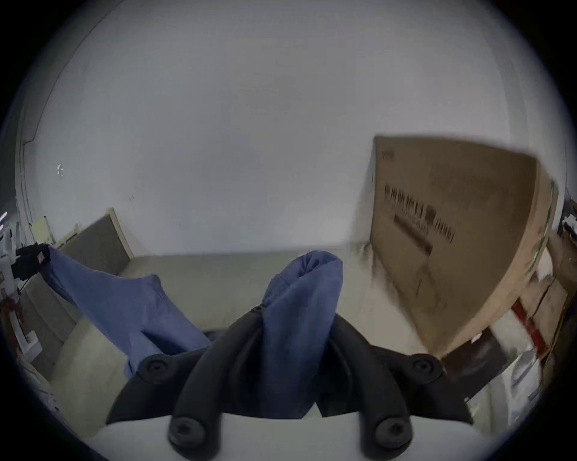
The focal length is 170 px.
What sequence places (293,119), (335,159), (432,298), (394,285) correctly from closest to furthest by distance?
(432,298) < (394,285) < (293,119) < (335,159)

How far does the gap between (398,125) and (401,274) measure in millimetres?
598

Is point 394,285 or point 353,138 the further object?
point 353,138

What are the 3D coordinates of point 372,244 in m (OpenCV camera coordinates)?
(0.397, 0.065, 0.747)

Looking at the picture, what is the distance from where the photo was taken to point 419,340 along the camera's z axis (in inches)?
12.04

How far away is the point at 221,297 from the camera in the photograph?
0.549m

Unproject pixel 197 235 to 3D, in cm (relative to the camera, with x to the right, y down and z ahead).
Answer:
(-46.5, 2.2, 79.5)

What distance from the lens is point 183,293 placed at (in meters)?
0.567

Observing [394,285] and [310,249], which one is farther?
[310,249]

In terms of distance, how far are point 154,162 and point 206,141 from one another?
31.6 centimetres

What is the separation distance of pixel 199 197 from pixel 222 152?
0.237 meters

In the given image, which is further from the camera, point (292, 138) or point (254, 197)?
point (254, 197)

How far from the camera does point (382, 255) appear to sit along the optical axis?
0.631 meters

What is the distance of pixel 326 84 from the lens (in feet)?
1.585

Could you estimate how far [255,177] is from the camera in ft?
2.182

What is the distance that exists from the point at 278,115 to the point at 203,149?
337 mm

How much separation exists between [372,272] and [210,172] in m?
0.774

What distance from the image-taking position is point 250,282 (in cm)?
61.3

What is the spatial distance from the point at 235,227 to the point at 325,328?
74.7 cm

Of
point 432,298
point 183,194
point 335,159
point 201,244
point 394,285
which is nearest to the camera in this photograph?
point 432,298

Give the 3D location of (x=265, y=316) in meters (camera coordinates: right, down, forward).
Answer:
(-0.012, 0.047, 0.085)

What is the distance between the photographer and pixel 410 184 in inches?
15.82

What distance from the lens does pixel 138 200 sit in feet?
2.321
